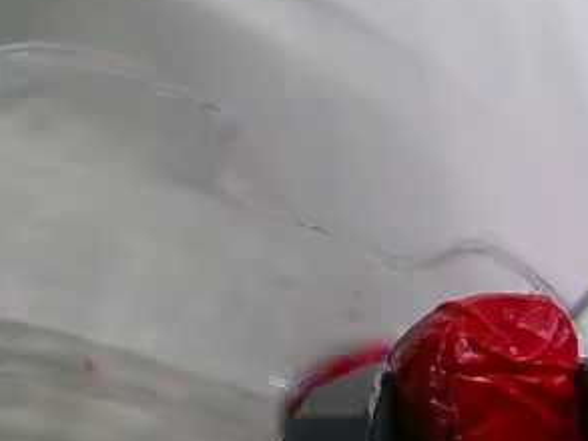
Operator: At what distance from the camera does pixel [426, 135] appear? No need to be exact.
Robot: The camera is 0.29 m from pixel [426, 135].
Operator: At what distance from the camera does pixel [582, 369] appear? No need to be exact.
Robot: The camera is 0.09 m from pixel [582, 369].
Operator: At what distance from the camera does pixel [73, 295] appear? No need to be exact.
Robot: The camera is 0.19 m from pixel [73, 295].
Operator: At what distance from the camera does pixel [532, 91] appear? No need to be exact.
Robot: The camera is 0.36 m from pixel [532, 91].
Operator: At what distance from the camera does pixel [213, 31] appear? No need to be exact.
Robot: The camera is 0.26 m from pixel [213, 31].
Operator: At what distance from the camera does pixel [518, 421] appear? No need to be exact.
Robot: The camera is 0.09 m from pixel [518, 421].
